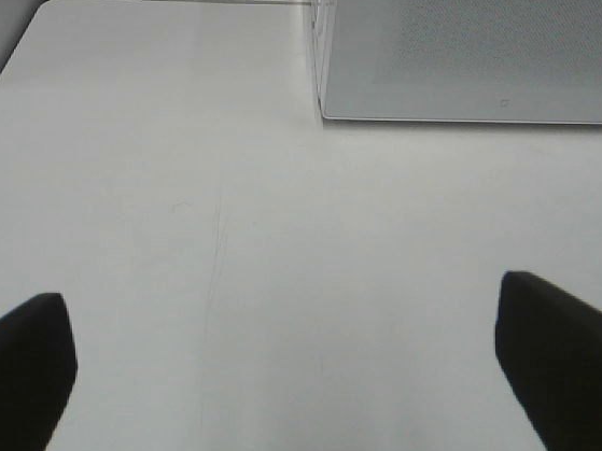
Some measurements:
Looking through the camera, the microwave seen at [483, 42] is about 45.5 centimeters away.
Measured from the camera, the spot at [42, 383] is 10.7 centimeters away.
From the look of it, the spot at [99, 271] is 42.4 centimeters from the camera.
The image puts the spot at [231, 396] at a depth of 37.1 centimeters.
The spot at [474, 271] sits 44.3 centimeters from the camera.
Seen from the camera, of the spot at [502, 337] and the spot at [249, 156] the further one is the spot at [249, 156].
